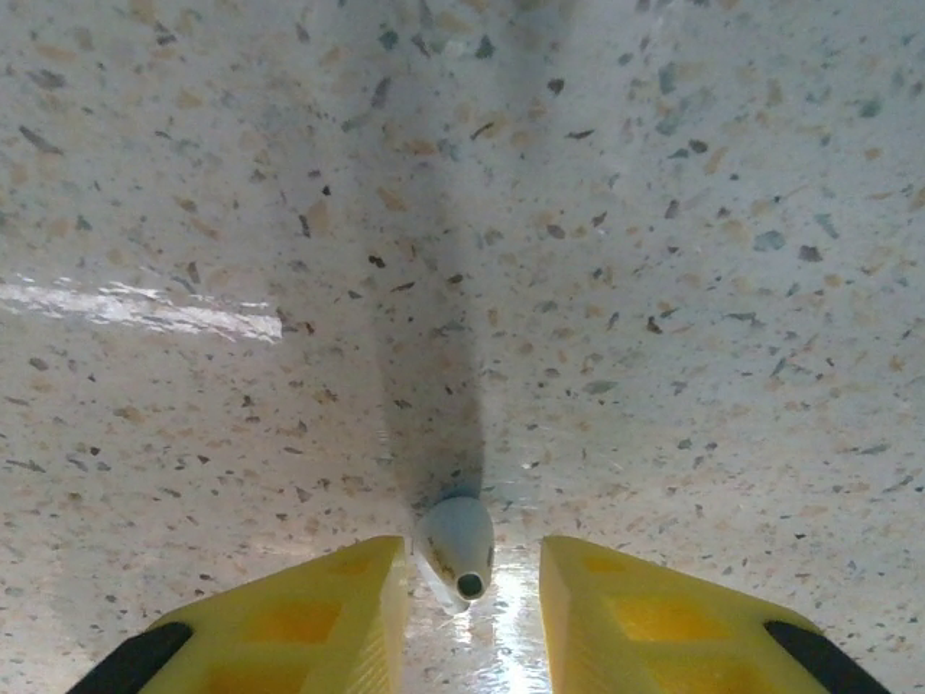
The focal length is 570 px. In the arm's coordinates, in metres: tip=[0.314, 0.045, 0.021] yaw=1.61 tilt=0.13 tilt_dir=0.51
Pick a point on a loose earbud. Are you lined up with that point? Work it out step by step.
Loose earbud: pixel (458, 542)
Where the gripper would land: (473, 563)
Gap right in the image ≈ -0.003 m
Gap up in the image ≈ 0.005 m
Image right, in the arm's axes = (cos(yaw), sin(yaw)) = (cos(1.61), sin(1.61)) = (-0.039, 0.999)
Image up, in the arm's axes = (-sin(yaw), cos(yaw)) = (-0.999, -0.039)
Move = gap right * image right + gap up * image up = -0.003 * (-0.039, 0.999) + 0.005 * (-0.999, -0.039) = (-0.005, -0.003) m
Goal = tip + move = (0.314, 0.045) + (-0.005, -0.003) = (0.309, 0.042) m
Length of the move = sqrt((-0.005)^2 + (-0.003)^2) = 0.006 m
Lined up (within 0.02 m)? 0.006 < 0.02, so yes
